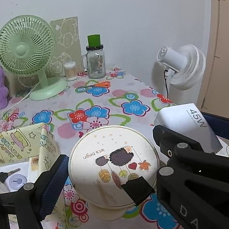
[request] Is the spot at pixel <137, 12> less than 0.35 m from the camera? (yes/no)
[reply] No.
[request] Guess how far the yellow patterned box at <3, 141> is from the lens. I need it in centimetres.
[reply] Approx. 23.5 cm.
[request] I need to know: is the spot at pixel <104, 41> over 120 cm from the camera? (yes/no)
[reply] No.
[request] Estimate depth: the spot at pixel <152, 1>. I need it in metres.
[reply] Approx. 0.639 m.
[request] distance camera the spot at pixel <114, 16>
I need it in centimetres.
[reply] Approx. 62.3 cm.
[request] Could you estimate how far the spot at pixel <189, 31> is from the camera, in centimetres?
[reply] Approx. 86.3 cm.
